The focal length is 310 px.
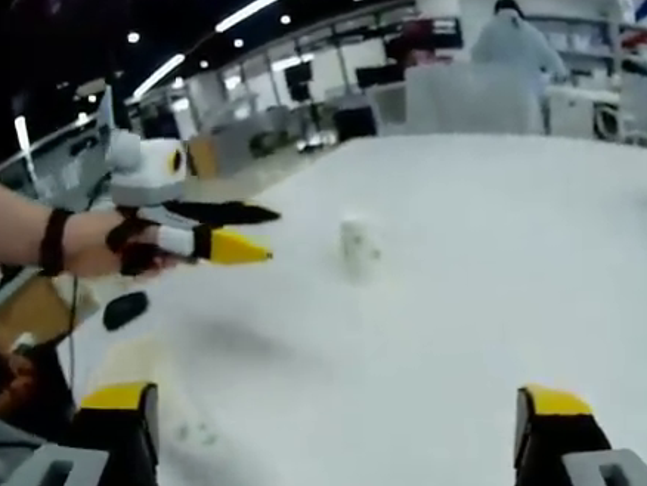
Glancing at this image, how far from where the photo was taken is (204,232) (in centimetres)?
23.3

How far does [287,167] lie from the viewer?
4.67m

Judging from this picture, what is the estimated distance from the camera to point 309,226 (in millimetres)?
574

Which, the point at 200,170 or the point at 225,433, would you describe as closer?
the point at 225,433

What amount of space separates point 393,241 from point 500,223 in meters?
0.17

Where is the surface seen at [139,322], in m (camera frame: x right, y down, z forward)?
(-0.294, 0.124, 0.428)

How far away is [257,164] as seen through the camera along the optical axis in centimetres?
533.6

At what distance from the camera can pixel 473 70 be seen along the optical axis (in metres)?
0.88

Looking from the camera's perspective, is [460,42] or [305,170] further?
[460,42]

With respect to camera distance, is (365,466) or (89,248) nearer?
(365,466)

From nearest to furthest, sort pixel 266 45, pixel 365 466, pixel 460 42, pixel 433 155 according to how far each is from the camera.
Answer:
pixel 365 466
pixel 433 155
pixel 460 42
pixel 266 45

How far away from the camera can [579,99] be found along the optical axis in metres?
1.70

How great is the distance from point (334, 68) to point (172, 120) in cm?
319.5

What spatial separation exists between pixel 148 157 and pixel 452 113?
1.03m

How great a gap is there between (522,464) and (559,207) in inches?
19.71

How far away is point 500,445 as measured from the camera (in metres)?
0.16

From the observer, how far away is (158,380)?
0.31 metres

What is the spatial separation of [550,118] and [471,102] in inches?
69.82

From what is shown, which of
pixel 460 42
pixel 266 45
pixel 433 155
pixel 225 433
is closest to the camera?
pixel 225 433

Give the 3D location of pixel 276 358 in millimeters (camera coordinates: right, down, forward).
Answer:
(-48, 118, 306)

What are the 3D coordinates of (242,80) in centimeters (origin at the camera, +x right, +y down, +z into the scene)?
(-153.7, -308.0, 525.3)

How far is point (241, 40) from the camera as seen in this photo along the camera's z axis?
4.92 metres

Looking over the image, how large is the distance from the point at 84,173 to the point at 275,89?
395.8 cm
